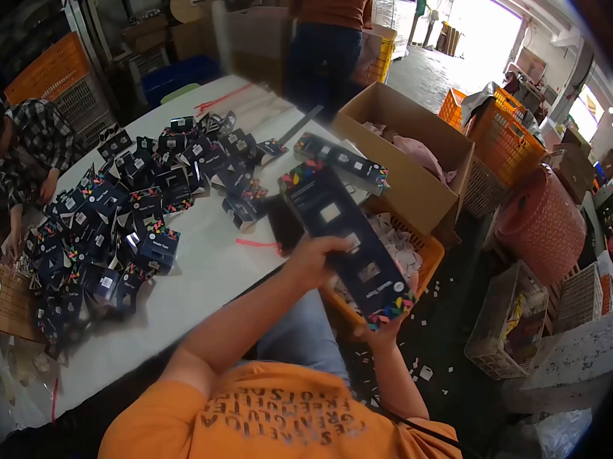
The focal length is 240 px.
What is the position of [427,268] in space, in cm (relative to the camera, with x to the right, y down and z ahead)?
(50.0, 15.6, 86.5)

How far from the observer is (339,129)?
78.7cm

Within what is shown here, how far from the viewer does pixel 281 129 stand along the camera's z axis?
2.407 ft

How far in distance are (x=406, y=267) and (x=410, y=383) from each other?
600mm

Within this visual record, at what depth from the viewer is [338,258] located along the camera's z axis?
1.131 feet

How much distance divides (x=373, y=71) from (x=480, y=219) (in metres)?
1.269

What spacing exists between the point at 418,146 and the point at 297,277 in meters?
0.724

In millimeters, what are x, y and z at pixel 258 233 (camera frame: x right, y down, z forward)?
(-112, 10, 549)

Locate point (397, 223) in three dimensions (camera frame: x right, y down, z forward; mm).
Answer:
(401, -29, 975)

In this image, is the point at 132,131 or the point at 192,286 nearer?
the point at 192,286

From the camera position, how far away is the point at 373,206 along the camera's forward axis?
108.9 cm

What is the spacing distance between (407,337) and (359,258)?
96.7cm

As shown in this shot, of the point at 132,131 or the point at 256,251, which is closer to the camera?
the point at 256,251

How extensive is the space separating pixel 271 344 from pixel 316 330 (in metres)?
0.107

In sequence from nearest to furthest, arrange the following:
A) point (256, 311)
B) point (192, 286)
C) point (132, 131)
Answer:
point (256, 311)
point (192, 286)
point (132, 131)

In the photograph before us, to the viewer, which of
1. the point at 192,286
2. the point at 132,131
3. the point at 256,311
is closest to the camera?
the point at 256,311

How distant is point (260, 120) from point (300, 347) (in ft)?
2.338

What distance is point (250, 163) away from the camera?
612 millimetres

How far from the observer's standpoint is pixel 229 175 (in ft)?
1.907

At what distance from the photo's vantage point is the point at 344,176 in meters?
0.626

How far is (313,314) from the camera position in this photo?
0.506 m

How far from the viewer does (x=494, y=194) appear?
1.316 metres
